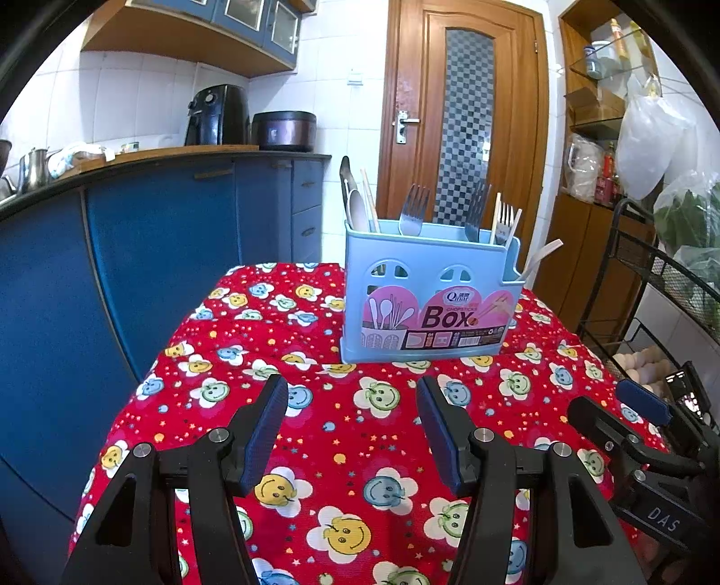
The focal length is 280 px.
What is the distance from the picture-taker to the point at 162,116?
724 mm

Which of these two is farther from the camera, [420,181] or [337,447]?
[420,181]

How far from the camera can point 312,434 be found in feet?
0.662

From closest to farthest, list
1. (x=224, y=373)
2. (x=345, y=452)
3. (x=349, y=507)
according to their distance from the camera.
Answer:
(x=349, y=507), (x=345, y=452), (x=224, y=373)

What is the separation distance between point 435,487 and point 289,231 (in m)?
1.110

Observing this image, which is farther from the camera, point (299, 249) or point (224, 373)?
point (299, 249)

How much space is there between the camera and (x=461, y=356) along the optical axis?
0.939 ft

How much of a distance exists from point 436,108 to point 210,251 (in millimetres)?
1208

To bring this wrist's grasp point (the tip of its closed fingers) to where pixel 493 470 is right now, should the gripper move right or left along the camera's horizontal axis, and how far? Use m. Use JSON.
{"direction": "right", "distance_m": 0.037}

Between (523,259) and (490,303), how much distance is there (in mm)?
1350

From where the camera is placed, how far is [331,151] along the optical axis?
1.301 m

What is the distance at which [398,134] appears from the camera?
1.165 m

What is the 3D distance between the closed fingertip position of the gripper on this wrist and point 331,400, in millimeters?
103

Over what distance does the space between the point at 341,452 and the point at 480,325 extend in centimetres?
18.5

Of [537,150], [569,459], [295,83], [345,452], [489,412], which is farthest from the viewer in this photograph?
[295,83]

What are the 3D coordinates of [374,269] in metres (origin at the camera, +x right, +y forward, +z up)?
(0.017, 0.233, 0.033)

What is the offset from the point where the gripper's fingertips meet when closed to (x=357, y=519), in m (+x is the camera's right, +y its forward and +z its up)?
(0.002, 0.011, -0.101)

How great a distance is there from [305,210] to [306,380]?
3.737ft

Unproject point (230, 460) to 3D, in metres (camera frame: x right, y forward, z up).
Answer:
(-0.035, 0.065, -0.043)

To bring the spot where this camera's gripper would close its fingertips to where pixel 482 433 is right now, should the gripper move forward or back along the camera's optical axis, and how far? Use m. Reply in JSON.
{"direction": "back", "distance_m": 0.057}

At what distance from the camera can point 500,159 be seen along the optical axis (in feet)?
3.658

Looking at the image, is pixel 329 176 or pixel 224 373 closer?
pixel 224 373

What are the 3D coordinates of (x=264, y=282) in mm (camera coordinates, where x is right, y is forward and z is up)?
(-146, 437, 43)

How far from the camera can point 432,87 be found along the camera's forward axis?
1.005m

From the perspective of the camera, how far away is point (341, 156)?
1.306 m

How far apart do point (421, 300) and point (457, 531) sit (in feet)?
0.626

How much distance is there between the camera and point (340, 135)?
49.17 inches
